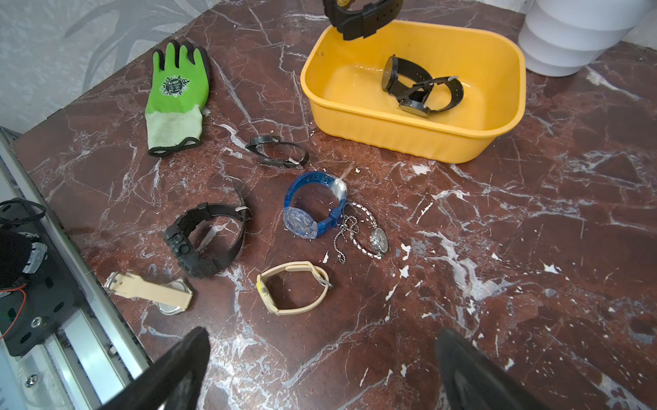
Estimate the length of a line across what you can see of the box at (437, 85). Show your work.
Actual size ≈ 24.8 cm
Edges: (309, 53), (525, 107)
Size in pixels = √((525 - 309)² + (107 - 53)²) = 223 px
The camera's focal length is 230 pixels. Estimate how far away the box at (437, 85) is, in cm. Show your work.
Distance from the camera = focal length · actual size / size in pixels = 230 · 24.8 / 223 = 25.6 cm
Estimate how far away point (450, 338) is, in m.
0.086
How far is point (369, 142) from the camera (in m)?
0.300
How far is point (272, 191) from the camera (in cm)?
29.7
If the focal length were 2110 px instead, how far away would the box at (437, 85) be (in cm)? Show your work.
Distance from the camera = focal length · actual size / size in pixels = 2110 · 24.8 / 223 = 234.7 cm
